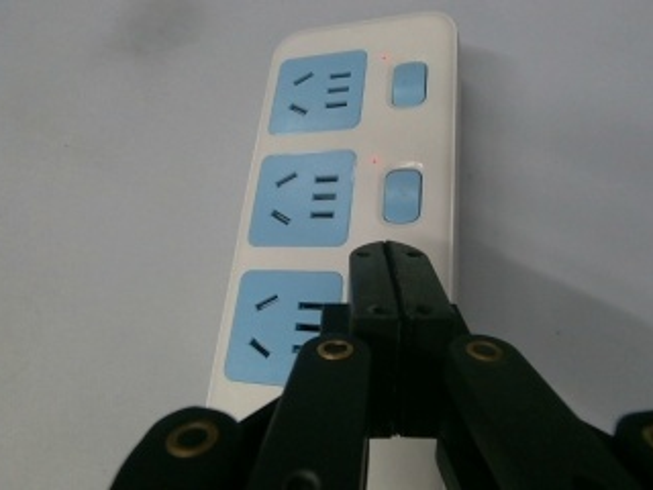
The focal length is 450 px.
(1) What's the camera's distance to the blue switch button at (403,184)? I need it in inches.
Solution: about 5.4 in
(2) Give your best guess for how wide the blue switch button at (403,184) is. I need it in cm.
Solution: about 1.1 cm
